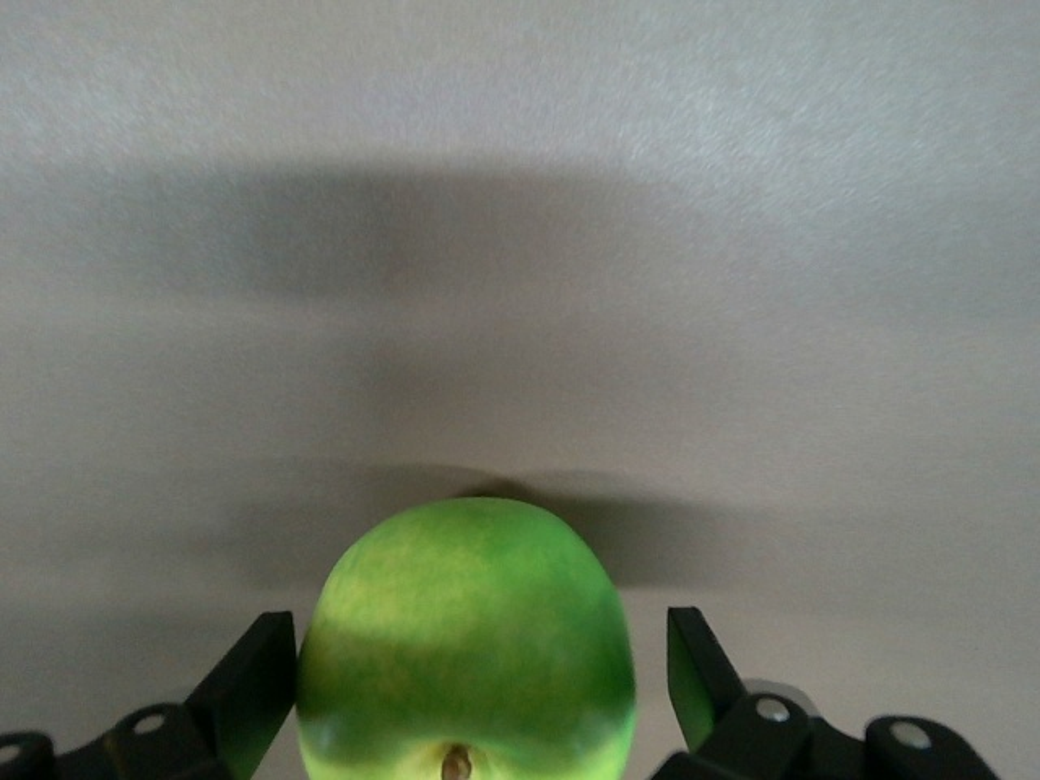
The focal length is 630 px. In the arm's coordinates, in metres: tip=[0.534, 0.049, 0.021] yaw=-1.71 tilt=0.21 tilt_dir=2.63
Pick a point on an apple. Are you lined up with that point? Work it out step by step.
Apple: at (467, 658)
Spot straight below the gripper: (482, 621)
Error right in the picture ≈ 0.002 m
Error up in the picture ≈ 0.021 m (measured in the arm's xy plane; from this camera angle, the point appears below the landing spot)
Picture right, in the arm's axes = (cos(yaw), sin(yaw)) = (cos(-1.71), sin(-1.71)) = (-0.139, -0.990)
Picture up, in the arm's axes = (-sin(yaw), cos(yaw)) = (0.990, -0.139)
Move = error right × picture right + error up × picture up = 0.002 × (-0.139, -0.990) + 0.021 × (0.990, -0.139) = (0.021, -0.005) m
New position = tip + move = (0.534, 0.049) + (0.021, -0.005) = (0.555, 0.044) m
Distance to move = √(0.021² + (-0.005)²) = 0.022 m
Lined up (within 0.02 m)? 0.022 ≥ 0.02, so no
